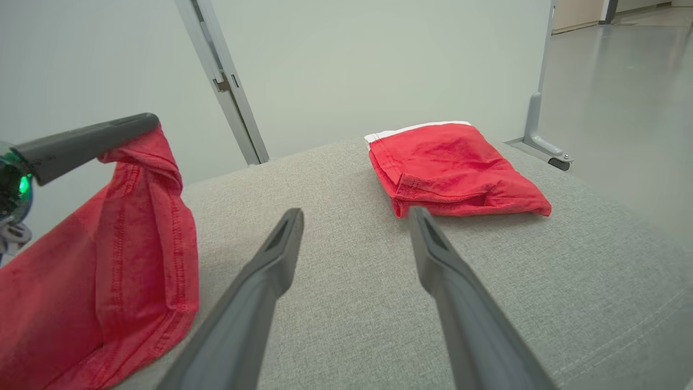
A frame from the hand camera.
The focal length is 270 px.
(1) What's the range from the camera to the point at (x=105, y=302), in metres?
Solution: 0.19
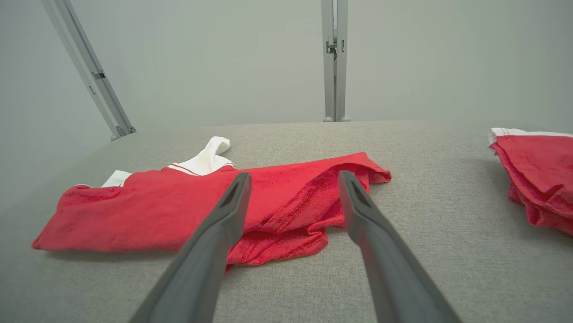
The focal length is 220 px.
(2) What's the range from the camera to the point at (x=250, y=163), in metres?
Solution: 0.38
